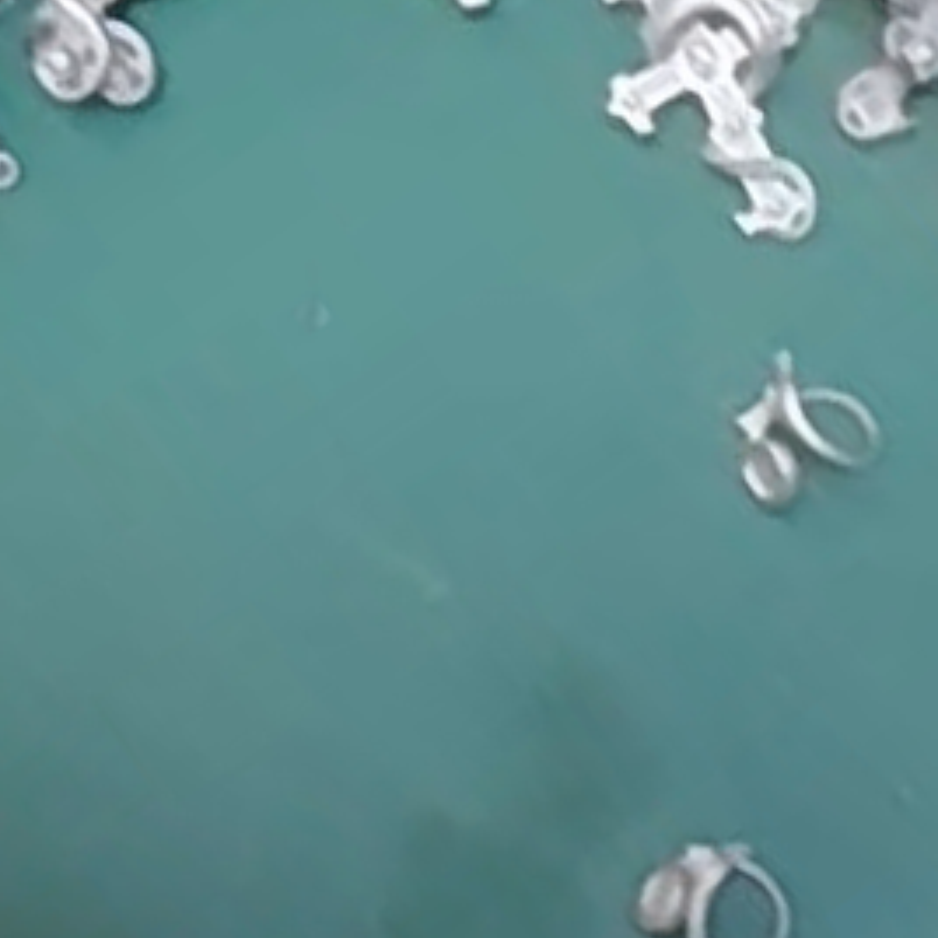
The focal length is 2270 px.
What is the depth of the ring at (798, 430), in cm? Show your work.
Edges: (840, 389), (762, 507)
Real span ~ 2.3 cm
Span in pixels = sqrt((840 - 762)**2 + (507 - 389)**2) = 141 px
Distance = focal length * real span / span in pixels = 2270 * 2.3 / 141 = 37.0 cm
